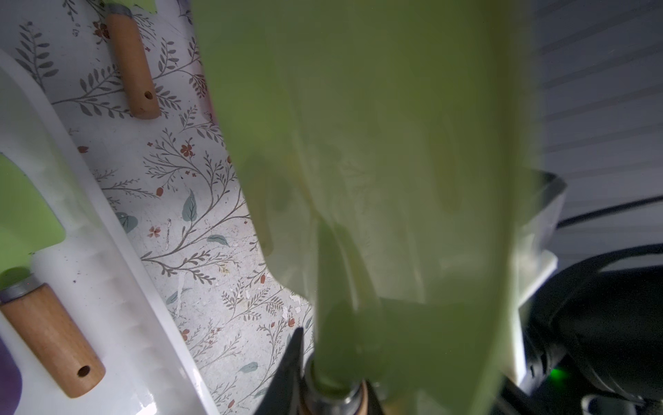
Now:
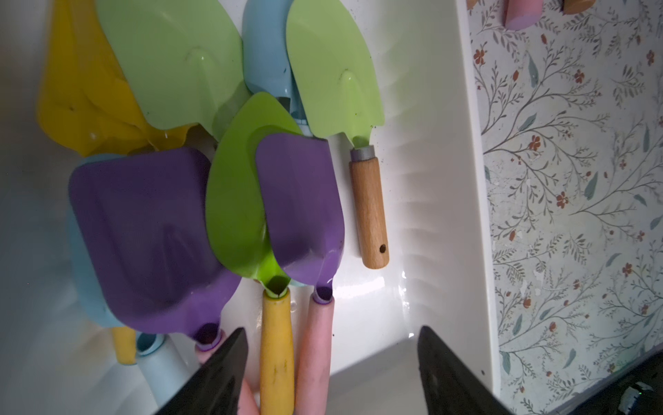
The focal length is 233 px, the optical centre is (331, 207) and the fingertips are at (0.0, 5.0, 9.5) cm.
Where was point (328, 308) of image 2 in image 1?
out of view
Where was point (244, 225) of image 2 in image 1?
out of view
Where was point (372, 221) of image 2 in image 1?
[53, 353]
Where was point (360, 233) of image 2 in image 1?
[47, 368]
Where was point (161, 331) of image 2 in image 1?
out of view
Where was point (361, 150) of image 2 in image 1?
[8, 289]
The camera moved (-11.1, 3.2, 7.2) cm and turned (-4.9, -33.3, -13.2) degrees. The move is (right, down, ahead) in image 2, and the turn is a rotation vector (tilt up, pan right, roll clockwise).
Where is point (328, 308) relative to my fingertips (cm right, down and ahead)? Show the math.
Match in image 1: out of view, so can't triangulate
Depth by eye ≈ 15.0 cm
Right of the camera ≈ -0.2 cm
Down from the camera ≈ 6.1 cm
From the fingertips = (right, down, depth) − fingertips = (-0.2, 6.1, 15.0) − (0.0, 5.0, 9.5) = (-0.2, 1.1, 5.5) cm
Between the fingers? no
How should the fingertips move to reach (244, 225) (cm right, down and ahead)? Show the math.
Match in image 1: out of view, so can't triangulate
Depth by eye ≈ 12.6 cm
Right of the camera = (x − centre x) × depth / focal length = (244 − 331) × 12.6 / 233 = -4.7 cm
Down from the camera = (y − centre y) × depth / focal length = (225 − 207) × 12.6 / 233 = 1.0 cm
From the fingertips = (right, down, depth) − fingertips = (-4.7, 1.0, 12.6) − (0.0, 5.0, 9.5) = (-4.7, -4.0, 3.1) cm
Between the fingers? no
